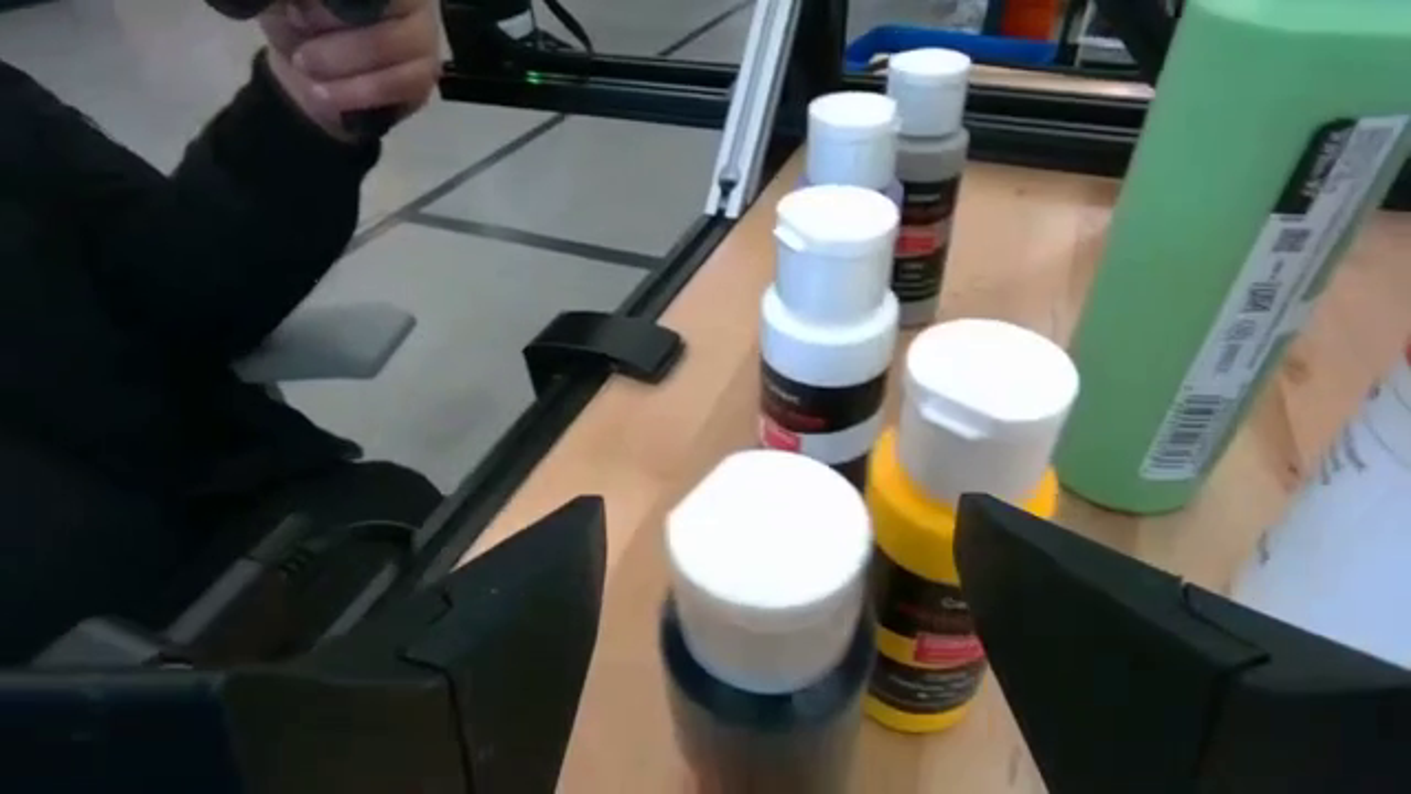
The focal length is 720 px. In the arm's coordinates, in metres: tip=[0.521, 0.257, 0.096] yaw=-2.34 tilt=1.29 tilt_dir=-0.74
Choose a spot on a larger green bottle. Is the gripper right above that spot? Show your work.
Larger green bottle: pixel (1275, 142)
Where the gripper would land: (777, 523)
Error right in the picture: about 0.105 m
Error up in the picture: about 0.070 m
Picture right, in the arm's axes = (cos(yaw), sin(yaw)) = (cos(-2.34), sin(-2.34)) = (-0.696, -0.718)
Picture up, in the arm's axes = (-sin(yaw), cos(yaw)) = (0.718, -0.696)
Move = error right * picture right + error up * picture up = 0.105 * (-0.696, -0.718) + 0.070 * (0.718, -0.696) = (-0.023, -0.124) m
Goal = tip + move = (0.521, 0.257) + (-0.023, -0.124) = (0.498, 0.133) m
Length of the move = sqrt((-0.023)^2 + (-0.124)^2) = 0.126 m
Lined up (within 0.02 m)? 0.126 >= 0.02, so no
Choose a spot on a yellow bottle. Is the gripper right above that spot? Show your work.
Yellow bottle: pixel (993, 376)
Where the gripper would land: (777, 523)
Error right in the picture: about 0.036 m
Error up in the picture: about 0.019 m
Picture right, in the arm's axes = (cos(yaw), sin(yaw)) = (cos(-2.34), sin(-2.34)) = (-0.696, -0.718)
Picture up, in the arm's axes = (-sin(yaw), cos(yaw)) = (0.718, -0.696)
Move = error right * picture right + error up * picture up = 0.036 * (-0.696, -0.718) + 0.019 * (0.718, -0.696) = (-0.011, -0.039) m
Goal = tip + move = (0.521, 0.257) + (-0.011, -0.039) = (0.510, 0.218) m
Length of the move = sqrt((-0.011)^2 + (-0.039)^2) = 0.041 m
Lined up (within 0.02 m)? 0.041 >= 0.02, so no
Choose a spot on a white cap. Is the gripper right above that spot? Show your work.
White cap: pixel (772, 526)
Where the gripper would land: (777, 523)
Error right in the picture: about -0.001 m
Error up in the picture: about -0.011 m
Picture right, in the arm's axes = (cos(yaw), sin(yaw)) = (cos(-2.34), sin(-2.34)) = (-0.696, -0.718)
Picture up, in the arm's axes = (-sin(yaw), cos(yaw)) = (0.718, -0.696)
Move = error right * picture right + error up * picture up = -0.001 * (-0.696, -0.718) + (-0.011) * (0.718, -0.696) = (-0.007, 0.008) m
Goal = tip + move = (0.521, 0.257) + (-0.007, 0.008) = (0.514, 0.265) m
Length of the move = sqrt((-0.007)^2 + 0.008^2) = 0.011 m
Lined up (within 0.02 m)? 0.011 < 0.02, so yes
